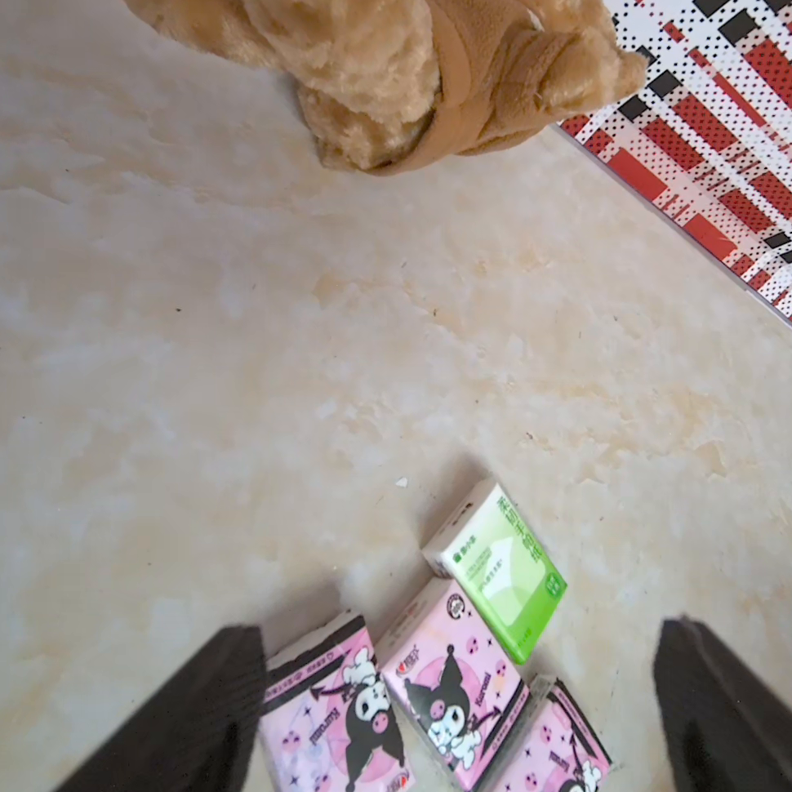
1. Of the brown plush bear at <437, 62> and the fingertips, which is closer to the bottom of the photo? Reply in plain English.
The fingertips are nearer the bottom of the photo than the brown plush bear at <437, 62>.
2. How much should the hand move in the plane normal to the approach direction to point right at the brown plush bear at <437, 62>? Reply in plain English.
Aligning the claw with the brown plush bear at <437, 62> in the tool frame takes 9 mm to the left and 80 mm up.
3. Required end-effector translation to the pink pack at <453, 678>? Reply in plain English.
In the tool frame, the pink pack at <453, 678> is offset from the fingertips by 2 mm to the left, 167 mm down and 105 mm forward.
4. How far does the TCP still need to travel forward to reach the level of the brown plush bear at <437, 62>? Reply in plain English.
Ignoring sideways offset, the brown plush bear at <437, 62> is ahead of the fingertips along the tool axis by 235 mm.
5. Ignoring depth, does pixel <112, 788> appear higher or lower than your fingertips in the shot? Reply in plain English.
In the shot, pixel <112, 788> appears lower than the fingertips.
